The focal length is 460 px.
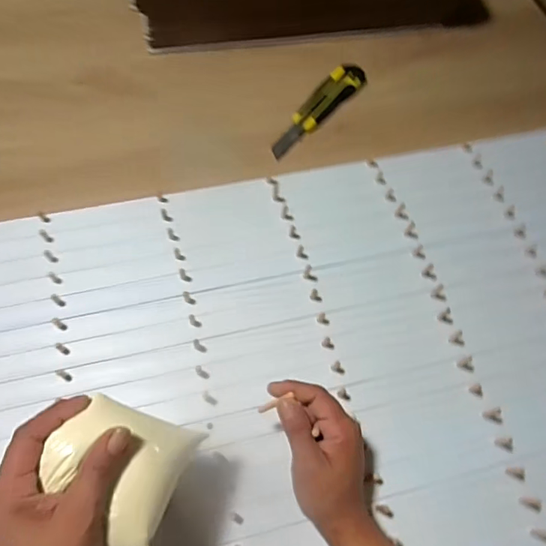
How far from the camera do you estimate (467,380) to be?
45.8 cm

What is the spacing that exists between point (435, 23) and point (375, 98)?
20.6cm

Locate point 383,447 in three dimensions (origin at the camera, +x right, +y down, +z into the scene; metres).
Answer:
(0.114, 0.180, 0.473)

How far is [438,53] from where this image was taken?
742 mm

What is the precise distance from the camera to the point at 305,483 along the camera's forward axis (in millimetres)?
354

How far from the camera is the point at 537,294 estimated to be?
0.503 meters

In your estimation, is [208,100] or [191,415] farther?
[208,100]

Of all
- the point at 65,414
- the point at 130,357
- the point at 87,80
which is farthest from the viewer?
the point at 87,80

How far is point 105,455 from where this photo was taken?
0.286 m

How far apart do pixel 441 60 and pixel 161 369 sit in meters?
0.652

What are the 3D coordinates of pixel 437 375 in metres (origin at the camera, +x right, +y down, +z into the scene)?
(0.169, 0.105, 0.471)

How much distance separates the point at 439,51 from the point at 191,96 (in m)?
0.411

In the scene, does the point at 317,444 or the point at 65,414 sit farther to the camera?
the point at 317,444

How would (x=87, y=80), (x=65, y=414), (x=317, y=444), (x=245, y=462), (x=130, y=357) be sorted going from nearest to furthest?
(x=65, y=414) < (x=317, y=444) < (x=245, y=462) < (x=130, y=357) < (x=87, y=80)

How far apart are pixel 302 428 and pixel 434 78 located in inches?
23.93

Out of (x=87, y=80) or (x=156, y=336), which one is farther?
(x=87, y=80)

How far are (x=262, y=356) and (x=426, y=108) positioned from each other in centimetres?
49.3

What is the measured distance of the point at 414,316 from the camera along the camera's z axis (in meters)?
0.502

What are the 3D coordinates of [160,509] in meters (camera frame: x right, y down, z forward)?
(-0.076, 0.159, 0.307)

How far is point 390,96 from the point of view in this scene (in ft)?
2.266

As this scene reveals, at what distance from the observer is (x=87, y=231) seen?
507mm

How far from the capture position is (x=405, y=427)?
1.545ft

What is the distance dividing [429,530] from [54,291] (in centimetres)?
43.6
